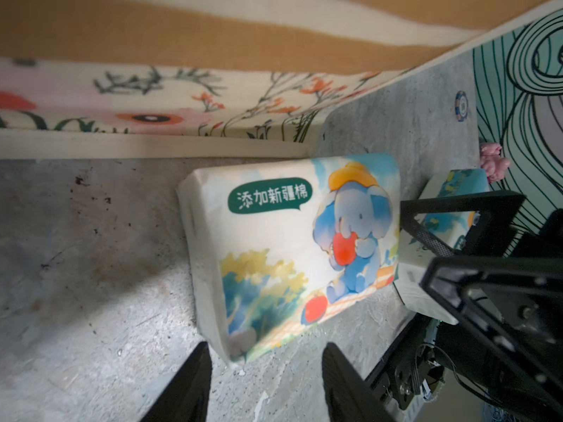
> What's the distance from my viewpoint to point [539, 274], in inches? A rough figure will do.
around 4 inches
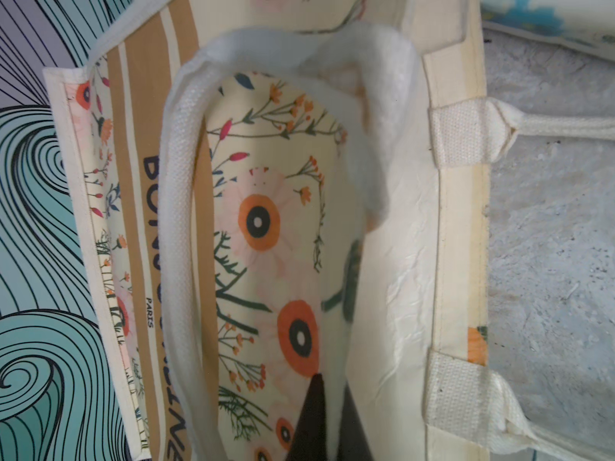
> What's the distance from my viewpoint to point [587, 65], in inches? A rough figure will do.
around 5 inches
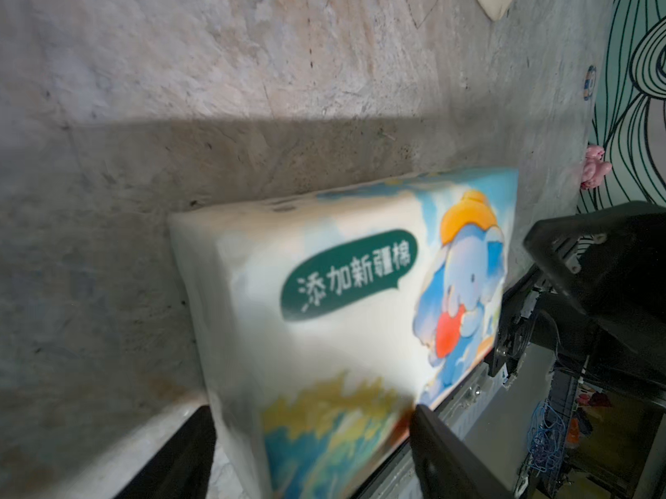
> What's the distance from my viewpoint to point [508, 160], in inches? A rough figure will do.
around 11 inches
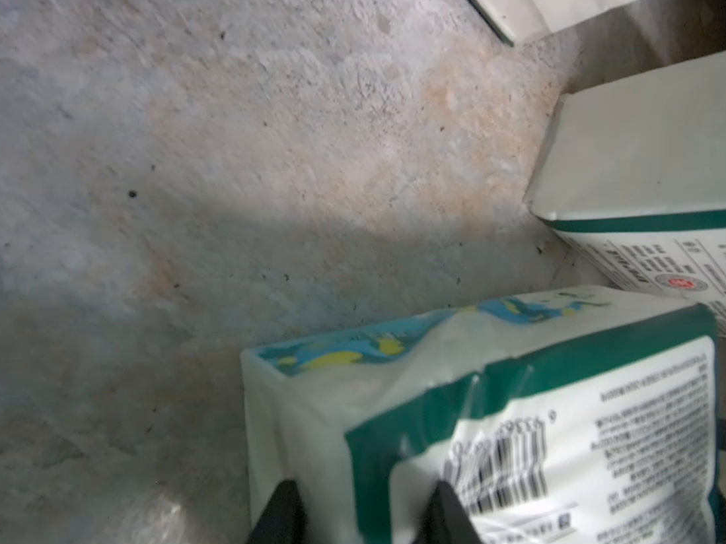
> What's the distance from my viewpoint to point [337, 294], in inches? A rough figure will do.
around 5 inches
